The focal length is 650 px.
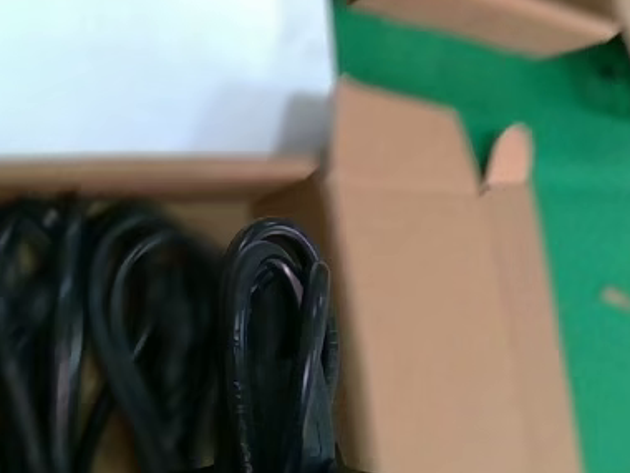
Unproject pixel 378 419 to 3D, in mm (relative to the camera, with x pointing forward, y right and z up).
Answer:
(264, 25, -72)

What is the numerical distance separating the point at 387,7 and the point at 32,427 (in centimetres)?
27.7

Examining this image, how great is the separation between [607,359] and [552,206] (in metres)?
0.111

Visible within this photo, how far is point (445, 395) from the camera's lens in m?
0.318

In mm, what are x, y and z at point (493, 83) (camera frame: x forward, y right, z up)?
(428, 113, 98)

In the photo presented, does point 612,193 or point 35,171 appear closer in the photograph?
point 35,171

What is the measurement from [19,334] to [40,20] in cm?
12.6

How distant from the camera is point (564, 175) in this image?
0.462 meters

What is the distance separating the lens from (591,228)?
0.471 meters

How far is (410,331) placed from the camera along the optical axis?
0.300 m

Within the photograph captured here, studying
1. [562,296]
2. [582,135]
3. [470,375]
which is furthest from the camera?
[582,135]

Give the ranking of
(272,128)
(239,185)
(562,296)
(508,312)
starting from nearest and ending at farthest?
(239,185) → (272,128) → (508,312) → (562,296)

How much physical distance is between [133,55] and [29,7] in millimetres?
45

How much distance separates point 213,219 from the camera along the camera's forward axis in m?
0.281

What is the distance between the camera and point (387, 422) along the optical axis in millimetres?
268

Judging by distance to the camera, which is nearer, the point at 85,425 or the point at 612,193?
the point at 85,425

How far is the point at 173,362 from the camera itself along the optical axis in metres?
0.227

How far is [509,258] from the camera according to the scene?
1.348 feet

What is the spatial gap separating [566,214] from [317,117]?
21.7 centimetres

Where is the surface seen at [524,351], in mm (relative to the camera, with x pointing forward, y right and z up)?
(407, 125, -69)

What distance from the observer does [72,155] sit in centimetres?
24.8

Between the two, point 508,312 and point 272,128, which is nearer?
point 272,128

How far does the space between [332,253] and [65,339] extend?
0.354ft
